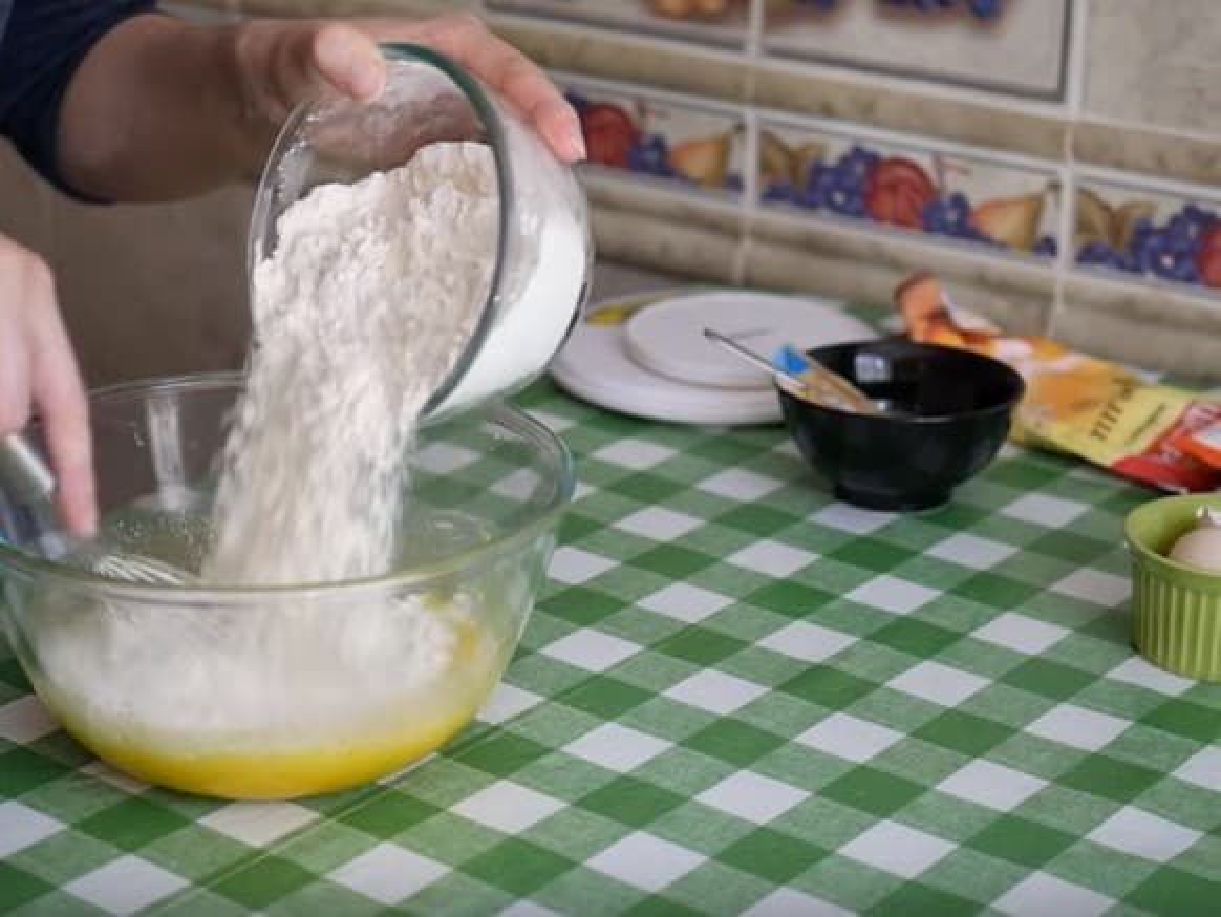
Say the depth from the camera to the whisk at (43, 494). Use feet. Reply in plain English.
About 4.7 feet.
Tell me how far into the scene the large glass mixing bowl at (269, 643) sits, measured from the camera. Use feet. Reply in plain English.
Maybe 4.3 feet.
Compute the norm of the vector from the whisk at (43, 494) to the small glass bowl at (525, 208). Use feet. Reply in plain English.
The distance is about 0.8 feet.
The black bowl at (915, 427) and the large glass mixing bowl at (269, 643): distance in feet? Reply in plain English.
Estimated: 1.3 feet.
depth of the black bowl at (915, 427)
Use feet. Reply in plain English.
Approximately 5.1 feet.
